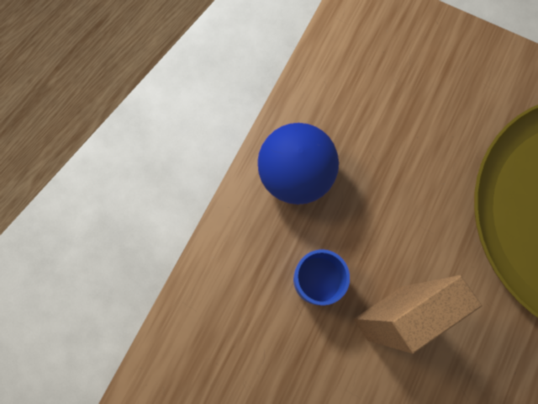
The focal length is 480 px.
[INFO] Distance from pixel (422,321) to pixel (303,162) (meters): 0.145m
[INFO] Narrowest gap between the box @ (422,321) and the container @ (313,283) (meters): 0.022m
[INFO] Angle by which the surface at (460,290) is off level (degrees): 0°
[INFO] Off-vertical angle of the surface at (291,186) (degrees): 39°
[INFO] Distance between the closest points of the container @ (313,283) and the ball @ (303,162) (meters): 0.039m
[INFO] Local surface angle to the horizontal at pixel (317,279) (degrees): 0°
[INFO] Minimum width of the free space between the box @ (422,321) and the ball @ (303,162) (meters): 0.096m
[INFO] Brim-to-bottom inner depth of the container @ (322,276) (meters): 0.032m
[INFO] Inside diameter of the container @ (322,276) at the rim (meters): 0.038m
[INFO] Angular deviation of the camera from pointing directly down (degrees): 13°
